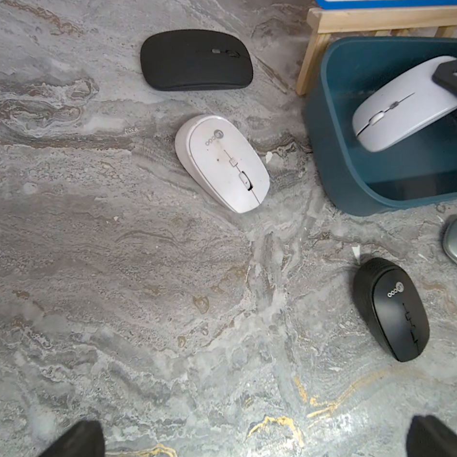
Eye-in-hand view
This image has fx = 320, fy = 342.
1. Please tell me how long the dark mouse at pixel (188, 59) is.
10.6 cm
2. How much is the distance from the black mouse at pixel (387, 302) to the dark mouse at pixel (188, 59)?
28.4 cm
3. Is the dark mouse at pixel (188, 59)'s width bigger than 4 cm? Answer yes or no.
yes
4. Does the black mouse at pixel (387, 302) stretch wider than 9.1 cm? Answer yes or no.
no
